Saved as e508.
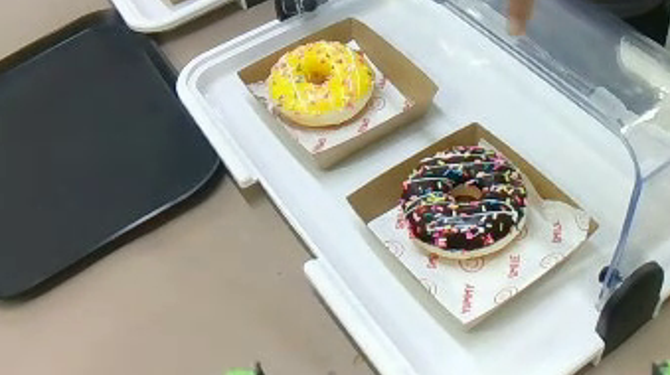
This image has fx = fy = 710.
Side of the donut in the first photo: right.
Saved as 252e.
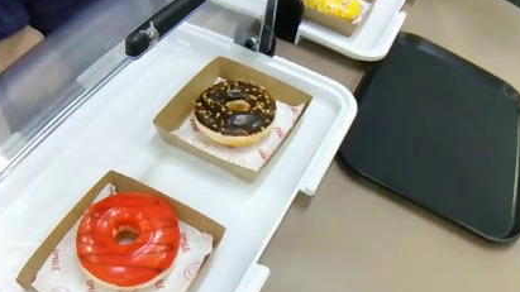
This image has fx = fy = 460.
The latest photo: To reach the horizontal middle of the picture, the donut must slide right.
